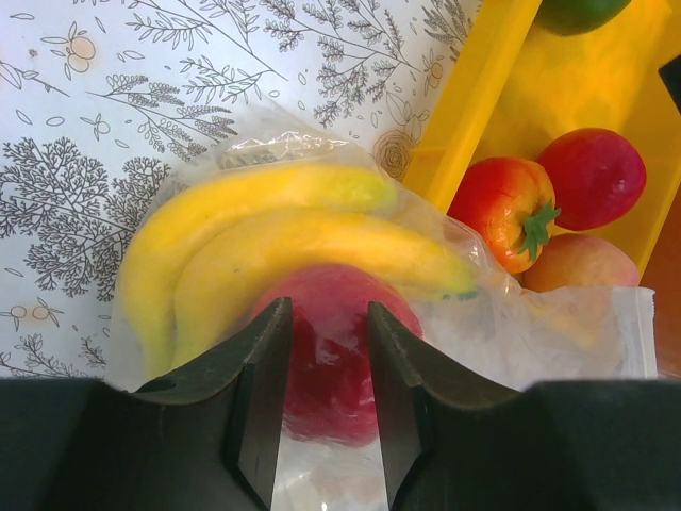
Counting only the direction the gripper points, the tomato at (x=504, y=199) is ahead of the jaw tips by 11.3 cm.
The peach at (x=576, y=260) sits 25.9 cm from the gripper's fingertips.
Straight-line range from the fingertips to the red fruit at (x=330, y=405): 3.3 cm.
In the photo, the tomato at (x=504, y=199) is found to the right of the gripper.
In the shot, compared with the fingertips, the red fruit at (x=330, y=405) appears lower.
